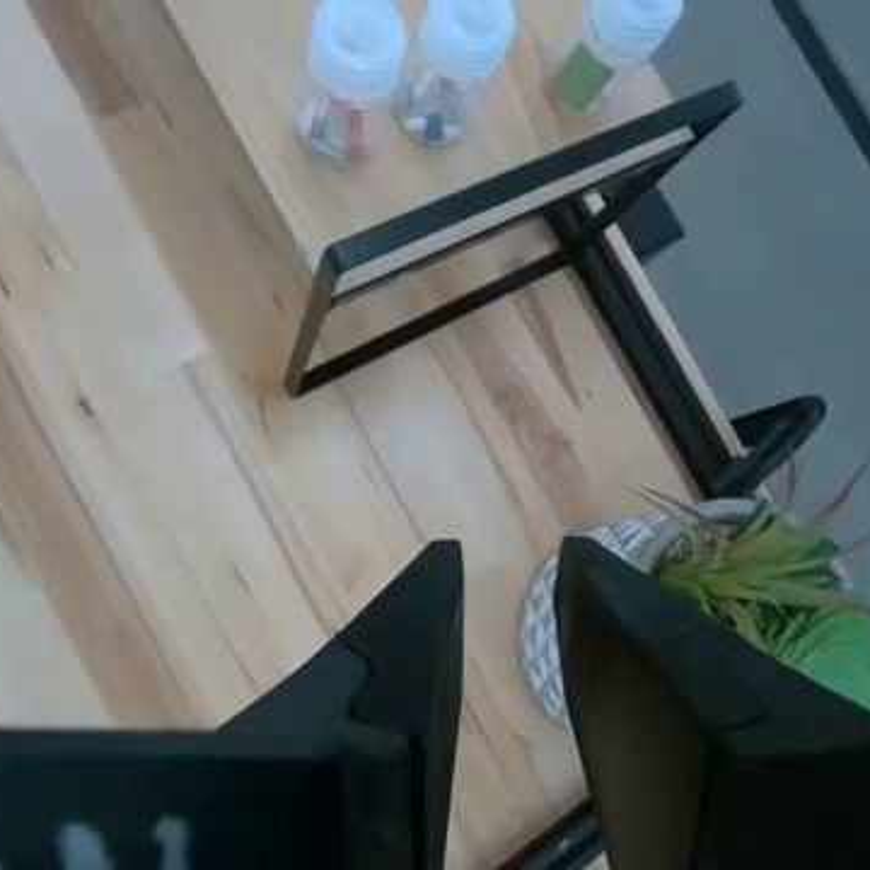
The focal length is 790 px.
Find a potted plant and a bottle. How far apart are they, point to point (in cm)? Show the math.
Potted plant: at (747, 559), depth ≈ 31.9 cm
Bottle: at (445, 83), depth ≈ 29.5 cm
Gap in the image plane ≈ 22.0 cm
Depth gap = 31.9 − 29.5 = 2.4 cm
Distance = √(gap in the image plane² + depth gap²) = √(22.0² + 2.4²) = 22.1 cm
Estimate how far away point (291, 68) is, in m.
0.320
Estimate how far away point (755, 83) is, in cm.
158.8
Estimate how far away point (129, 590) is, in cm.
40.2
